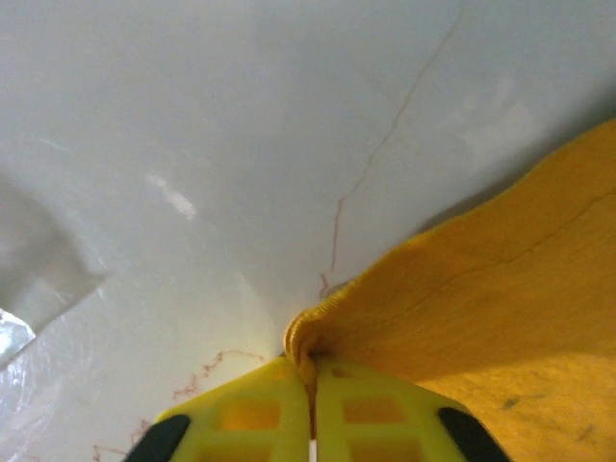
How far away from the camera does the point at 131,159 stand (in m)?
0.065

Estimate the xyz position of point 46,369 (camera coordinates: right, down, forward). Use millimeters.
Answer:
(-64, 34, 92)

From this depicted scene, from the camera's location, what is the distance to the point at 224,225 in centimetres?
6.9

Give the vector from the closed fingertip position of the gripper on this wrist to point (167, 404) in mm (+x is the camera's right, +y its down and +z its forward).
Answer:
(-37, 9, 1)

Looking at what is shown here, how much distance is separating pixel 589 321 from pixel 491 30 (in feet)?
0.202

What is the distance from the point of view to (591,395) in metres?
0.087

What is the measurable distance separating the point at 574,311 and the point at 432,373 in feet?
0.104

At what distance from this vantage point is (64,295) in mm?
80

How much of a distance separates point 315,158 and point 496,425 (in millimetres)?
84

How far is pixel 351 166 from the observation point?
6.2 cm

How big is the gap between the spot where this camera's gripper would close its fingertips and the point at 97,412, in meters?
0.059

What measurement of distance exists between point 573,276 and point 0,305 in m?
0.119

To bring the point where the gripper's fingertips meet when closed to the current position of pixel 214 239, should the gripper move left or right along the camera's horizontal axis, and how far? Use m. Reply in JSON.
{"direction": "left", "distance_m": 0.019}

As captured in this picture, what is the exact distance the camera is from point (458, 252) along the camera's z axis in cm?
6.9

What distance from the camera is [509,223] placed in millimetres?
66

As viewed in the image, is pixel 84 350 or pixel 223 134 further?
pixel 84 350

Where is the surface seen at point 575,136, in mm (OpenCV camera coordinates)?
(41, -15, 58)

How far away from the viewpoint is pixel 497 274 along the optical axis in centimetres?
7.2

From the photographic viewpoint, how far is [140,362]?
0.088 metres

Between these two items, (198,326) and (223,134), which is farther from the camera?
(198,326)

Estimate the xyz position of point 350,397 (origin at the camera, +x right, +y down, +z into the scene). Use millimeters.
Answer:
(8, 31, 69)

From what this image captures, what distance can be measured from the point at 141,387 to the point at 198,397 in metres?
0.032

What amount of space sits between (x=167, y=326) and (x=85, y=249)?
23 millimetres
